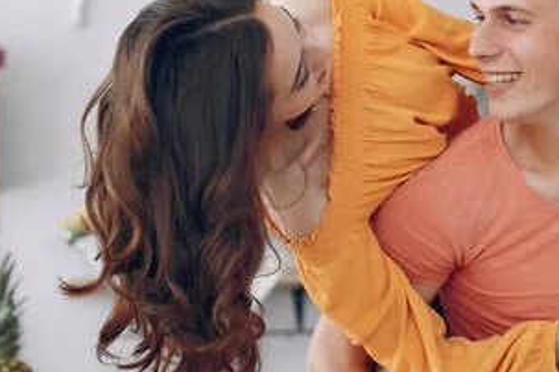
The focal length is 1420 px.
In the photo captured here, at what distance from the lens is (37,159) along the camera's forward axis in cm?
455

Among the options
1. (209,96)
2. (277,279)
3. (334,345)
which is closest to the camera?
(209,96)

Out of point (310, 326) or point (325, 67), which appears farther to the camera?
point (310, 326)

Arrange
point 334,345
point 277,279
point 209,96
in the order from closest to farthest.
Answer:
point 209,96 < point 334,345 < point 277,279

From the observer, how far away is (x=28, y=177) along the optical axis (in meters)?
4.54

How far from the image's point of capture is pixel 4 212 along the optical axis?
4.52 meters

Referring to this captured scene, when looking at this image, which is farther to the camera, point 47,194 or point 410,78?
point 47,194

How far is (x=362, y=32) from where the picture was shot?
1.95 meters

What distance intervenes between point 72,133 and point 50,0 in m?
0.44

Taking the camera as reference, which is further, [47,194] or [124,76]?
[47,194]

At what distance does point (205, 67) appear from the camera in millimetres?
1695

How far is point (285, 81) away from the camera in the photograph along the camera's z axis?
1.75m

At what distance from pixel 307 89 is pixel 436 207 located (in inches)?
10.1

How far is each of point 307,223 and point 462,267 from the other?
0.23 m

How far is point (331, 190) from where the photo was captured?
1.88 metres

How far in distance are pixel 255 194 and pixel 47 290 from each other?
9.32 ft

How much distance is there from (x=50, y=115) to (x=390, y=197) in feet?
9.20

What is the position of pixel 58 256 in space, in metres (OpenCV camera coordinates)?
(-0.70, 0.22, 4.52)

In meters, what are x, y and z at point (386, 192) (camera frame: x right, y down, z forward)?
(0.14, 0.01, 1.92)

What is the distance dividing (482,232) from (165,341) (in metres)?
0.45

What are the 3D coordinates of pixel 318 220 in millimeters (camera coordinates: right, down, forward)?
(52, 45, 1898)

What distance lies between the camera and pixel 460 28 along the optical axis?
6.73 ft

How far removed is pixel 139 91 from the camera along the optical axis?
169cm
